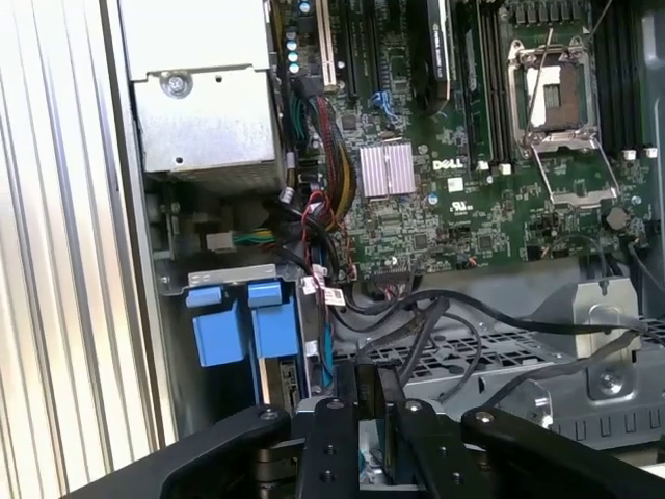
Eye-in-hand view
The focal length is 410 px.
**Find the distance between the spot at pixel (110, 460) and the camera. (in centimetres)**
About 36.0cm.

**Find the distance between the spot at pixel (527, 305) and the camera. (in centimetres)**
About 38.1cm.

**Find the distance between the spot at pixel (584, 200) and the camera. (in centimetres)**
About 37.1cm.

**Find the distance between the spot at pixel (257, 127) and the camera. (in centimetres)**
About 19.9cm.

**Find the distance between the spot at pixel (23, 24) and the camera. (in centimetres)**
About 34.1cm.

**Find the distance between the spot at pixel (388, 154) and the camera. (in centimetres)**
About 34.5cm.

